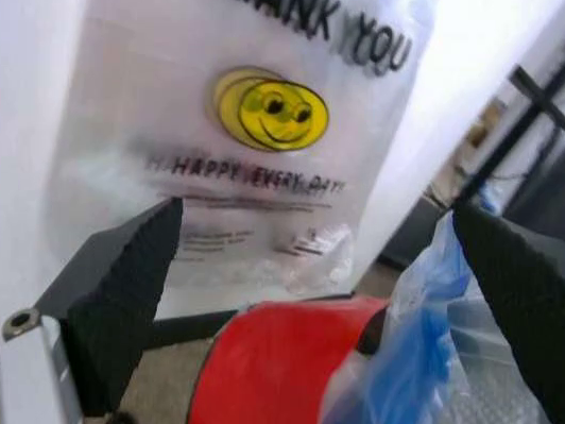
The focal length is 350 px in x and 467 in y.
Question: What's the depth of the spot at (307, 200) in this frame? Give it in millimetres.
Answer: 431mm.

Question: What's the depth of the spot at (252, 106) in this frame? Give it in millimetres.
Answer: 336mm.

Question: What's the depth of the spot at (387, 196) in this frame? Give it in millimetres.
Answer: 653mm.

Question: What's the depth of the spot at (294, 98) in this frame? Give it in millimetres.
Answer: 349mm.

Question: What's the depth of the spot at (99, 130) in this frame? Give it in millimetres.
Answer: 274mm.

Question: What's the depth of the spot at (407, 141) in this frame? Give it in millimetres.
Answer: 577mm.

